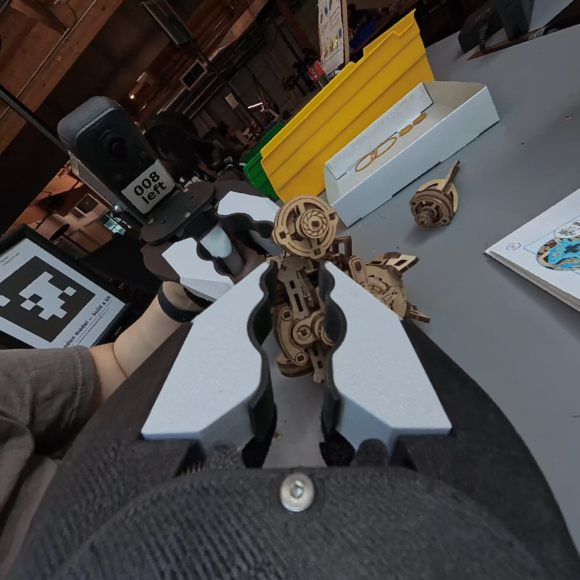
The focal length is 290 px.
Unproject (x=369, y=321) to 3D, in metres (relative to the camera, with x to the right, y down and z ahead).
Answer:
(0.026, 0.010, 0.094)

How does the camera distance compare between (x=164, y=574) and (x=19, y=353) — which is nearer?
(x=164, y=574)

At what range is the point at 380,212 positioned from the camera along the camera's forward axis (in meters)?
0.300

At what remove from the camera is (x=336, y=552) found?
4.3 cm

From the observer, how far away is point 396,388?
0.235 feet

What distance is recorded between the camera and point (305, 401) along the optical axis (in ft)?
0.648

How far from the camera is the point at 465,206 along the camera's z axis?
0.214 m

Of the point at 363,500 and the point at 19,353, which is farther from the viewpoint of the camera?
the point at 19,353

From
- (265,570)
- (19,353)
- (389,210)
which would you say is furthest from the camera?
(19,353)

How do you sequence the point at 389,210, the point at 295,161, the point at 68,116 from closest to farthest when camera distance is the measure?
the point at 68,116 < the point at 389,210 < the point at 295,161

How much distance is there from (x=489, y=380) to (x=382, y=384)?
8.6 cm

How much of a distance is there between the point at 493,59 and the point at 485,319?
0.412 metres

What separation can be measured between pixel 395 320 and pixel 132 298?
0.898 metres

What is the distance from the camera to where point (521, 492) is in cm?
5.2

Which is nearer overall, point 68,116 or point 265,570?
point 265,570

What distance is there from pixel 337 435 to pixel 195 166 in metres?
1.833

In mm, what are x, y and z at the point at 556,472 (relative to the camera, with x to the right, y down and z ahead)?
(89, 61, 94)

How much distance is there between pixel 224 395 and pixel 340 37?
4.009 ft

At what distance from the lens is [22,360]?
346 mm

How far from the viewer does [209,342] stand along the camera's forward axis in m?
0.088

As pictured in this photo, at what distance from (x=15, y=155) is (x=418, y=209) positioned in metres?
5.990

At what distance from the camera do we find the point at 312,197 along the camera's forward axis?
13.5 cm

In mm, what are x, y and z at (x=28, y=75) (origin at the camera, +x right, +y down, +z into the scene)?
(-3296, -2731, 3851)
